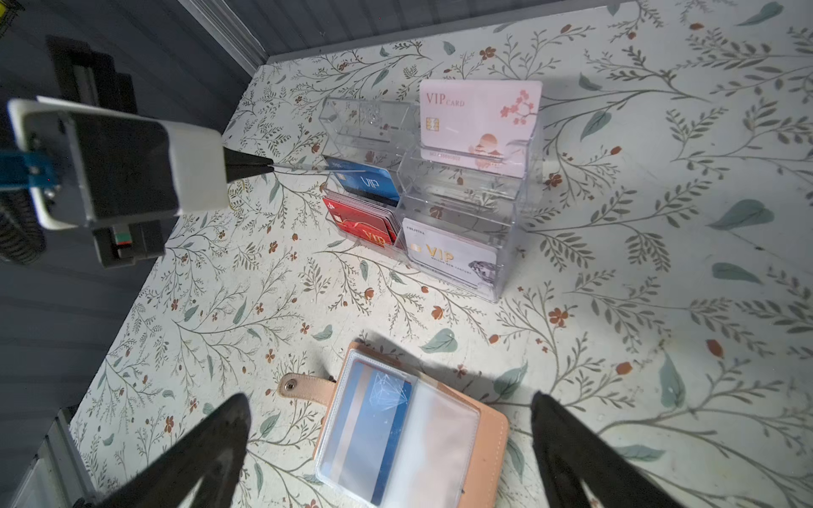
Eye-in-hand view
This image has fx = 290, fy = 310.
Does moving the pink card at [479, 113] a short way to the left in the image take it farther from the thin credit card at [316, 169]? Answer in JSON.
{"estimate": "no"}
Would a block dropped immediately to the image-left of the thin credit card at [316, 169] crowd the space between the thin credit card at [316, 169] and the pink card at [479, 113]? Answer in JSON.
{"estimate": "no"}
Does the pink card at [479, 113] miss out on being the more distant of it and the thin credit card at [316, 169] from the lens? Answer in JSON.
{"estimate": "yes"}
